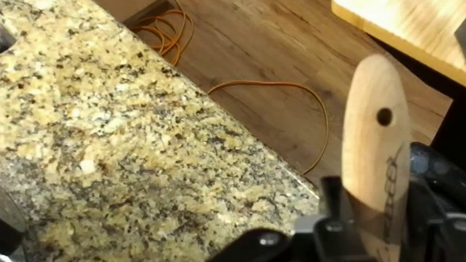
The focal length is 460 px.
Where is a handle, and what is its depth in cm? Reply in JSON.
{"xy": [377, 135], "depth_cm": 14.5}
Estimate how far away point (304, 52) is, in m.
1.61
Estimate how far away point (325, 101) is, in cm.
151.3
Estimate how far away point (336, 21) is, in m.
1.69
